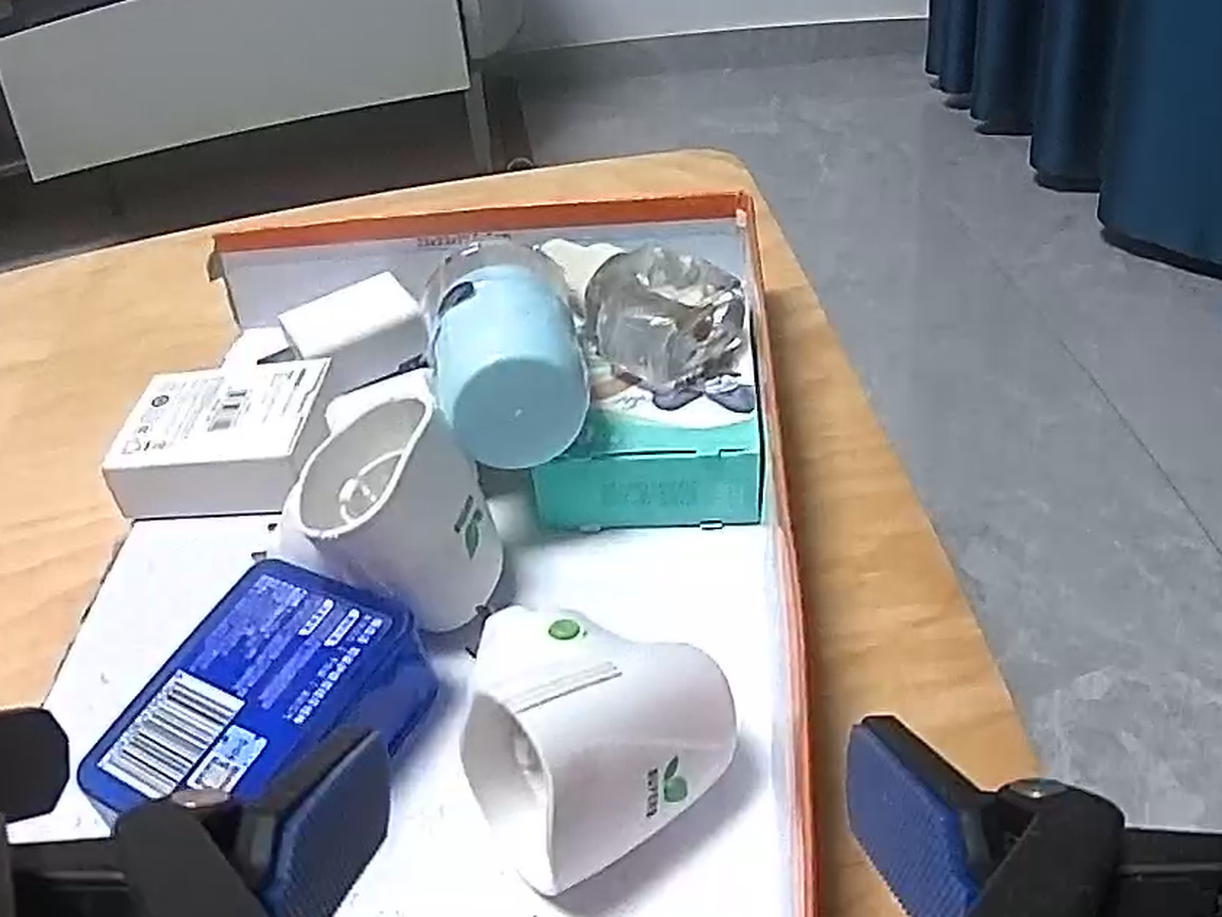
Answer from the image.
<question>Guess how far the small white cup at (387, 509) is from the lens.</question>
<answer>Approx. 11.0in.</answer>
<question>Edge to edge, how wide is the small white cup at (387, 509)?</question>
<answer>Approx. 2.4in.</answer>
